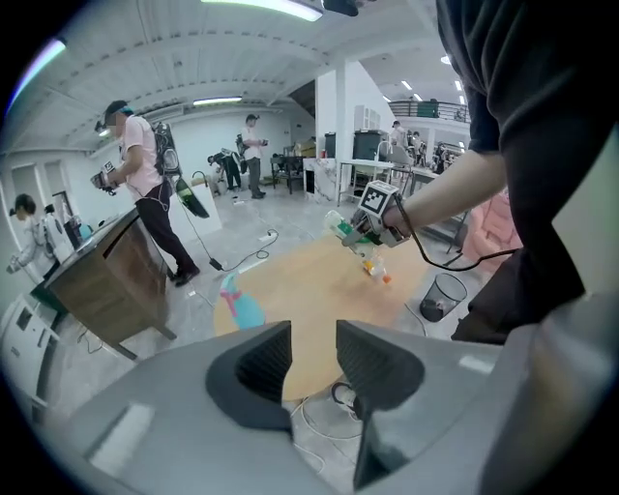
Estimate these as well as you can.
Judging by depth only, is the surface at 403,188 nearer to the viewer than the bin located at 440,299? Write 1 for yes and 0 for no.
0
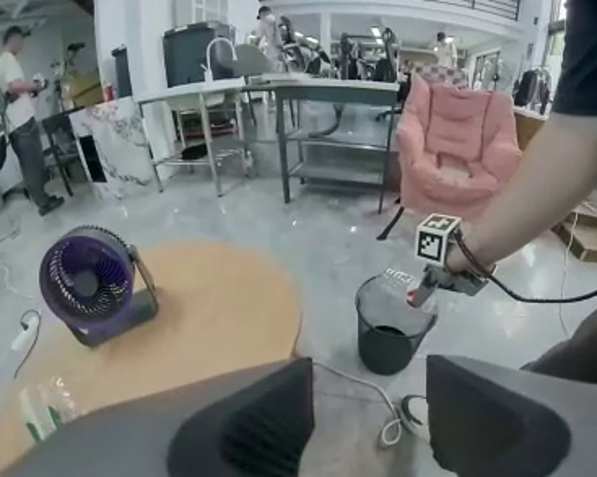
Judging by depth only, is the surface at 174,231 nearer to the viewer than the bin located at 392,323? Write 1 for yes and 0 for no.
0
